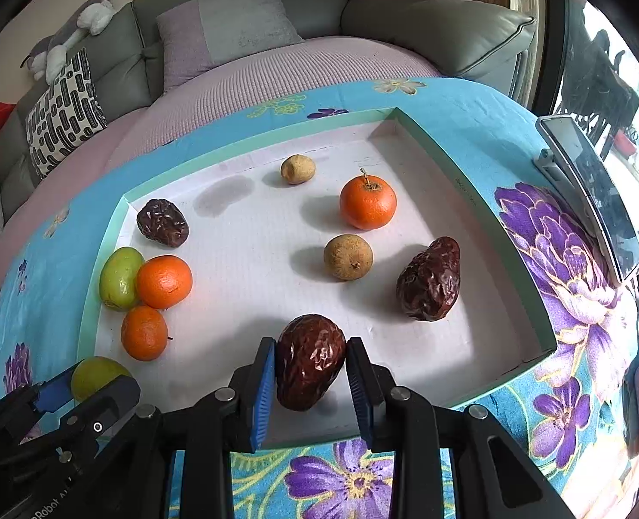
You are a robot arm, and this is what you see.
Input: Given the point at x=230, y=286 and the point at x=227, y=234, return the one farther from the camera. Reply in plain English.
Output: From the camera's viewpoint, the farther of the point at x=230, y=286 and the point at x=227, y=234 is the point at x=227, y=234.
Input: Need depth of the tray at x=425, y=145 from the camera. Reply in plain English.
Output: In camera coordinates, the tray at x=425, y=145 has a depth of 19.0 cm.
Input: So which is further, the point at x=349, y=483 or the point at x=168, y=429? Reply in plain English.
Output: Of the point at x=349, y=483 and the point at x=168, y=429, the camera is farther from the point at x=349, y=483.
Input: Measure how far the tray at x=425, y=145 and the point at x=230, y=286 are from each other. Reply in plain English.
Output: Going straight from the tray at x=425, y=145 to the point at x=230, y=286 covers 18.6 cm.
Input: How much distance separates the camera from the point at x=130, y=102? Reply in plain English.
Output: The point at x=130, y=102 sits 64.7 cm from the camera.
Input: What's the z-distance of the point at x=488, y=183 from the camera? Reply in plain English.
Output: The camera sees the point at x=488, y=183 at a depth of 18.3 cm.
